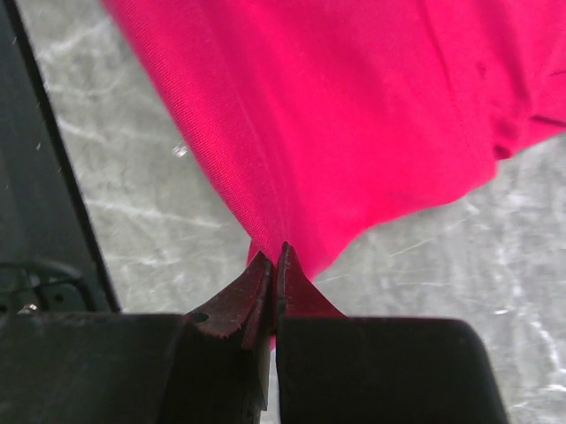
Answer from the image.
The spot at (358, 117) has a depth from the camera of 0.215 m.
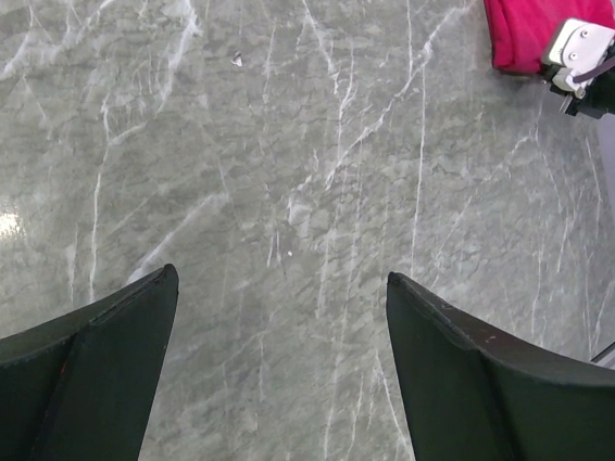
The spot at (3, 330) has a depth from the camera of 0.239 m.
